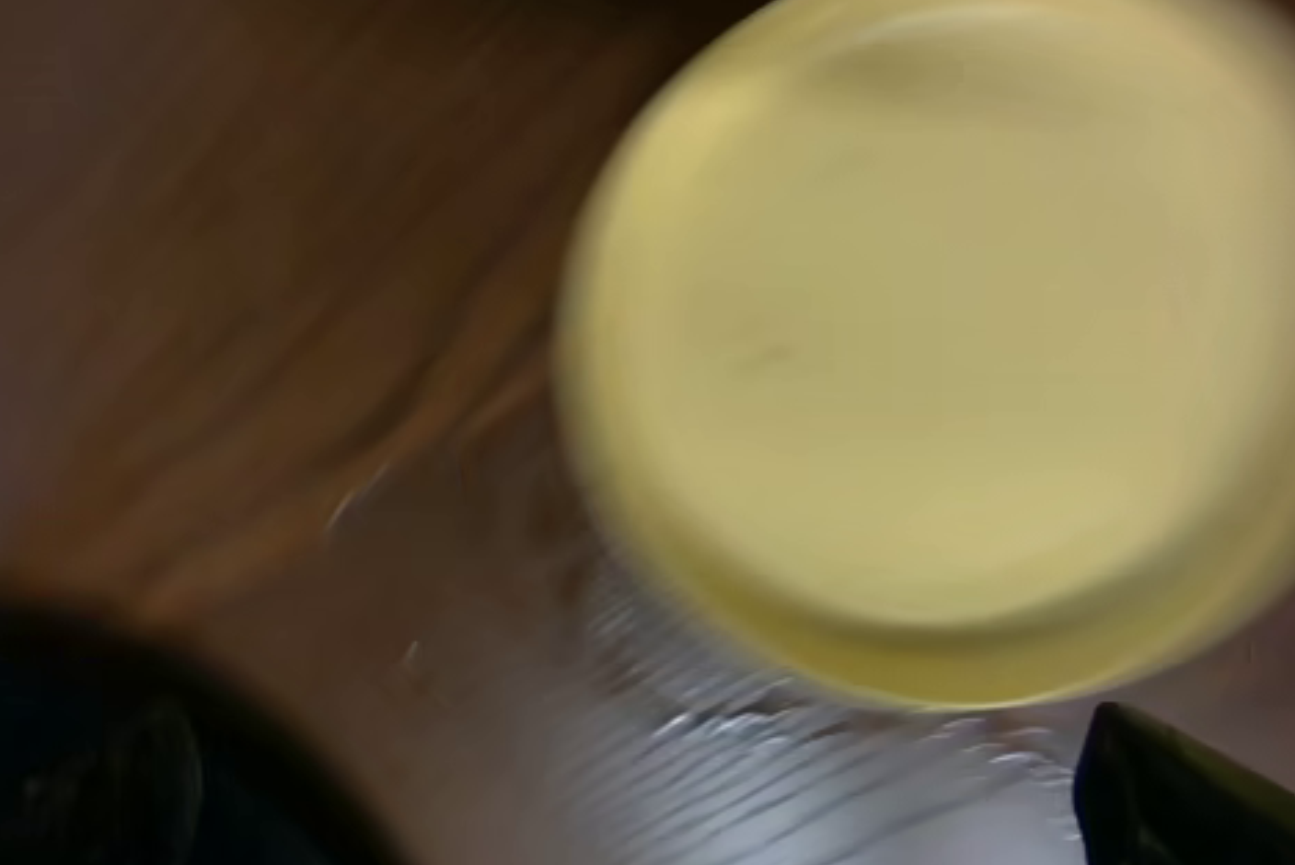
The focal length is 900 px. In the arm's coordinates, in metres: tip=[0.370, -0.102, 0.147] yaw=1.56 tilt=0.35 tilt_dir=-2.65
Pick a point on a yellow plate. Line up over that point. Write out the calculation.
Yellow plate: at (984, 333)
Going straight down, the gripper lands at: (727, 508)
Error right in the picture ≈ 0.065 m
Error up in the picture ≈ 0.049 m
Picture right, in the arm's axes = (cos(yaw), sin(yaw)) = (cos(1.56), sin(1.56)) = (0.011, 1.000)
Picture up, in the arm's axes = (-sin(yaw), cos(yaw)) = (-1.000, 0.011)
Move = error right × picture right + error up × picture up = 0.065 × (0.011, 1.000) + 0.049 × (-1.000, 0.011) = (-0.048, 0.066) m
Goal = tip + move = (0.370, -0.102) + (-0.048, 0.066) = (0.322, -0.036) m
Distance to move = √((-0.048)² + 0.066²) = 0.082 m
Already lined up (within 0.02 m)? 0.082 ≥ 0.02, so no
